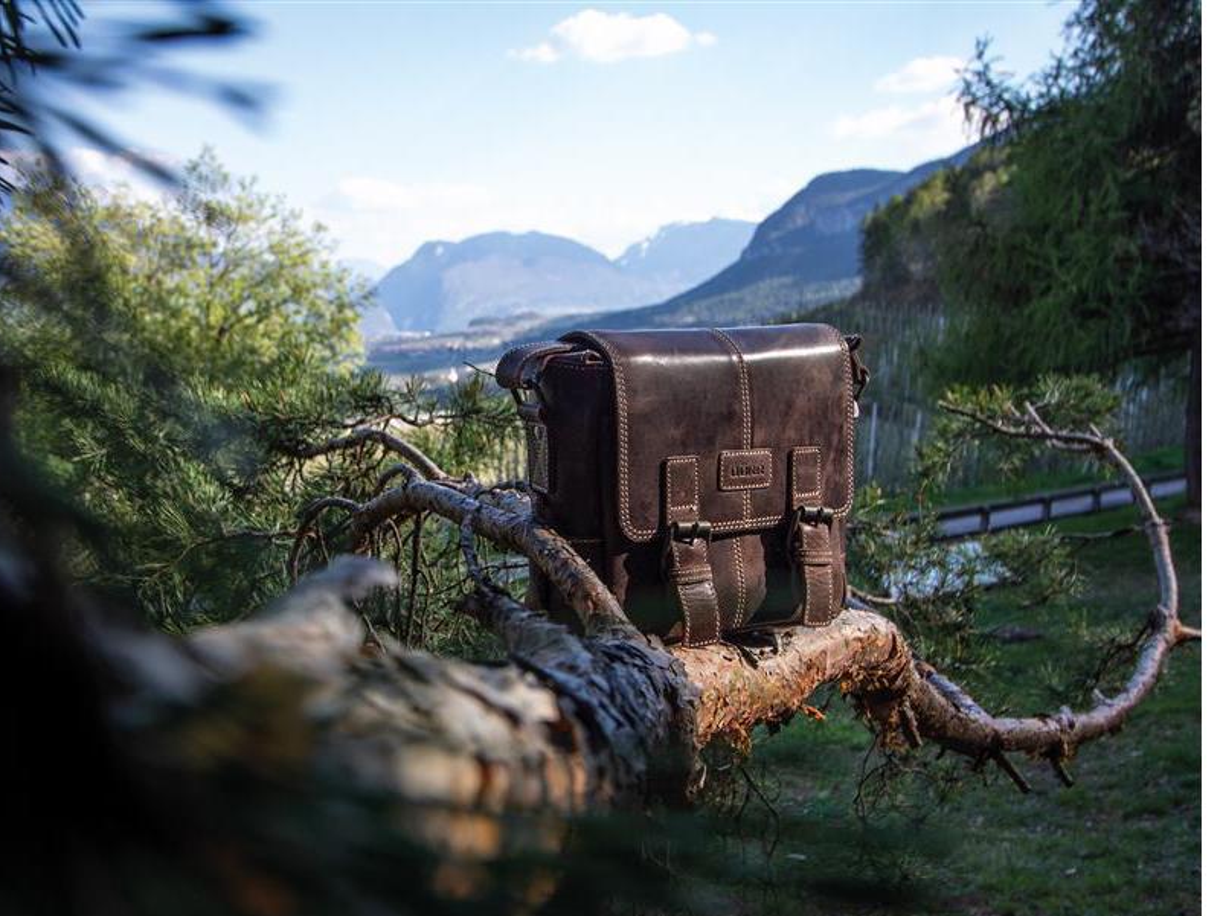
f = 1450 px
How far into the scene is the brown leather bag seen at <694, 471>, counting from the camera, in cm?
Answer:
129.2
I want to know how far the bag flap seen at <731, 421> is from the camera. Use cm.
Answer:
131.1
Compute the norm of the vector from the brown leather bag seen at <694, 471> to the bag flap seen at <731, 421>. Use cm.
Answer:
6.1
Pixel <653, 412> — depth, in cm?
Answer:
126.9
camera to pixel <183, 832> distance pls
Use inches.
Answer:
17.9
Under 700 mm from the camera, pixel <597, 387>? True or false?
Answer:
false
